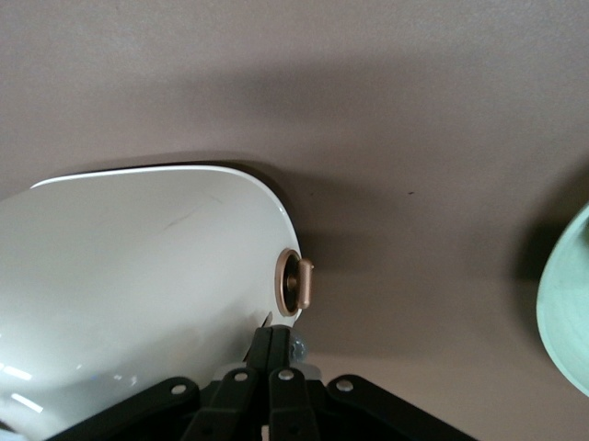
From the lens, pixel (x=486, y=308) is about 233 millimetres away.
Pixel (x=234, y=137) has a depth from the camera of 225 millimetres.
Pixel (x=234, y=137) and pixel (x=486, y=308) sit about 199 millimetres from each other.
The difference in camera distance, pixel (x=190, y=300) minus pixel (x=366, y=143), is -64 millimetres.
